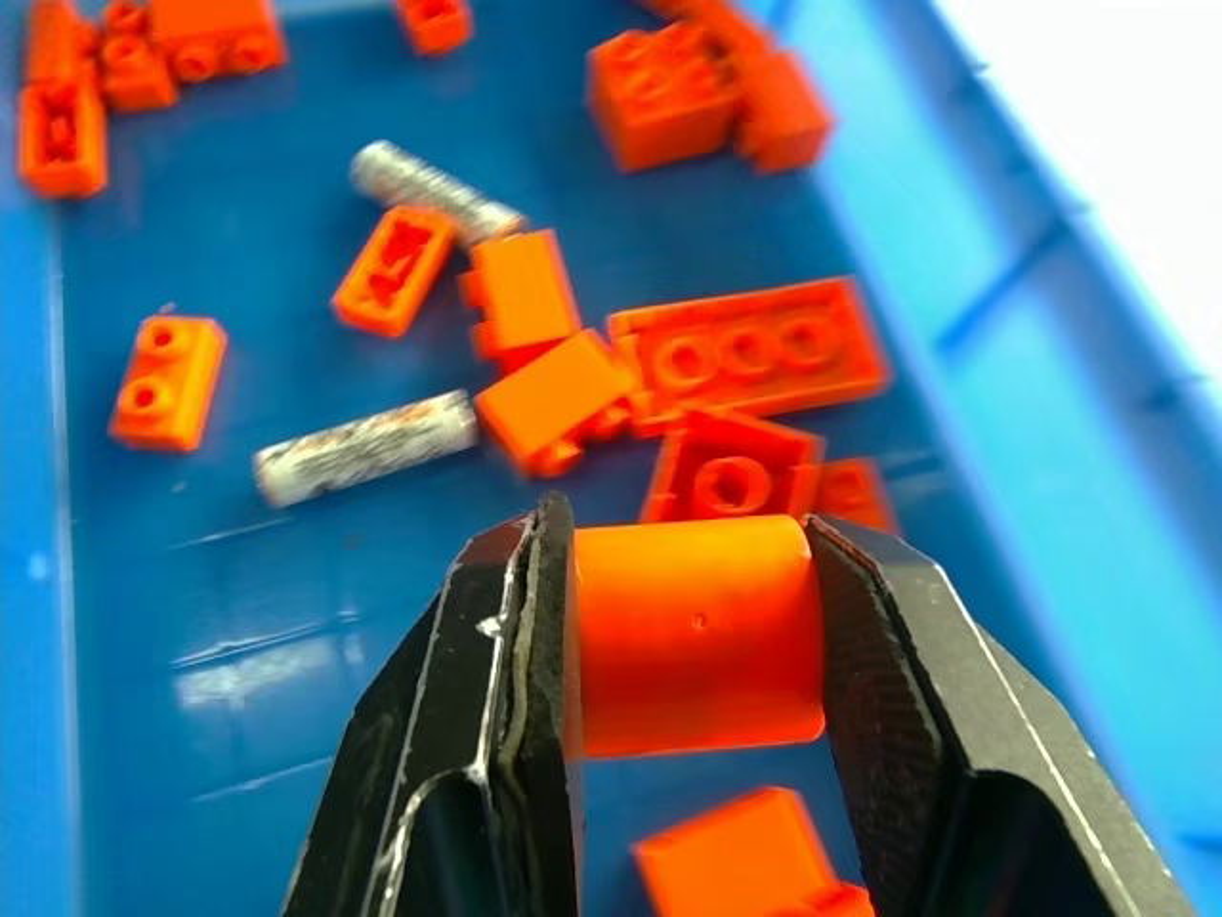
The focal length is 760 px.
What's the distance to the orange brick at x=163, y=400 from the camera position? Approximately 6.5 in.
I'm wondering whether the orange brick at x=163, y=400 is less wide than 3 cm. yes
